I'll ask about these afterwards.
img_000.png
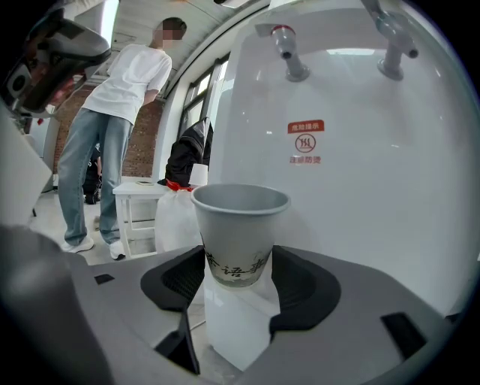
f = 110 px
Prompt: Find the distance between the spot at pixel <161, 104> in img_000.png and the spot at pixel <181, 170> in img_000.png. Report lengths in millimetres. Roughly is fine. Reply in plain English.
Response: roughly 3613 mm

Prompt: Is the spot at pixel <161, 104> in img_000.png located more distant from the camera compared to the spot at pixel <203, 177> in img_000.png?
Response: yes

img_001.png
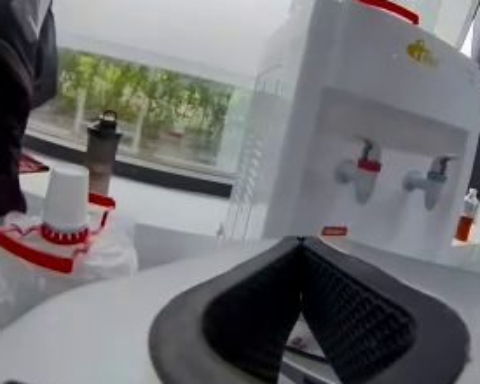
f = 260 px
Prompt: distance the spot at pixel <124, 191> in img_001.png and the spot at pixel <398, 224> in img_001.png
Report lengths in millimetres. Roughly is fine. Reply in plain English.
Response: approx 718 mm

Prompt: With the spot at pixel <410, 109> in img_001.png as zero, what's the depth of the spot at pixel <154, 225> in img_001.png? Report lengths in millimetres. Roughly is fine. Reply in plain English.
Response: Something like 339 mm.

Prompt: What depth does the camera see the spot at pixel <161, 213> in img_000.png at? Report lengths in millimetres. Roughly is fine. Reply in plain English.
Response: Approximately 336 mm.

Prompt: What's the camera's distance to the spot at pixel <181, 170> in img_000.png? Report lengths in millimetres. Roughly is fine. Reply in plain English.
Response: 511 mm or so.

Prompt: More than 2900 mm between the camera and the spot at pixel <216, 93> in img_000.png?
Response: no

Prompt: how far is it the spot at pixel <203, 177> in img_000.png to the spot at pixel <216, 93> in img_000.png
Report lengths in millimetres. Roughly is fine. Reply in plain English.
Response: Best guess: 1711 mm.

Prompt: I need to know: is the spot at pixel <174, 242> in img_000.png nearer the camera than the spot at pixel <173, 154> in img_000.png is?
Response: yes

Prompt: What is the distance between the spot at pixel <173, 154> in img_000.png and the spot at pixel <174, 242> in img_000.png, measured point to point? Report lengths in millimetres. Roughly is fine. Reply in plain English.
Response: About 468 mm.

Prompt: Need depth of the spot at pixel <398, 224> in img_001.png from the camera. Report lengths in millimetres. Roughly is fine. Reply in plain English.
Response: Roughly 315 mm from the viewpoint.

